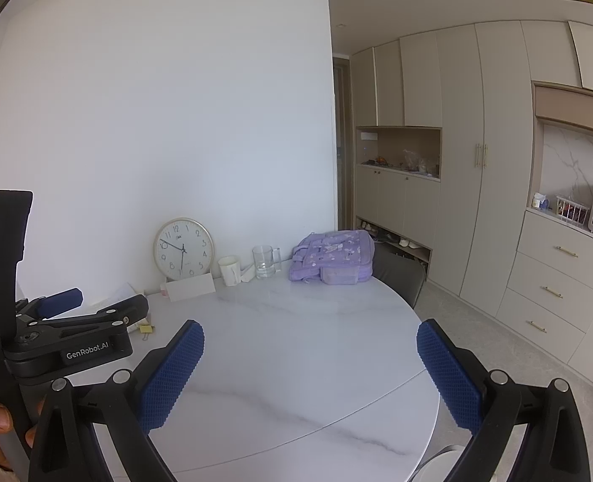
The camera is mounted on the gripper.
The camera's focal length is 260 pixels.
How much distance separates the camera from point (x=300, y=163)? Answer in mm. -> 1103 mm, roughly.
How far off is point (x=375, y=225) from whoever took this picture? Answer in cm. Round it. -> It's 285 cm away.
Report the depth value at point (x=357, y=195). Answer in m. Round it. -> About 3.00 m from the camera.
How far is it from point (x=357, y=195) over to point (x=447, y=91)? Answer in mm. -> roughly 1666 mm
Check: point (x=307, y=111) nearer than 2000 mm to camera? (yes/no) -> Yes.
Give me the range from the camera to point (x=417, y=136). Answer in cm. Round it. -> Close to 219 cm.
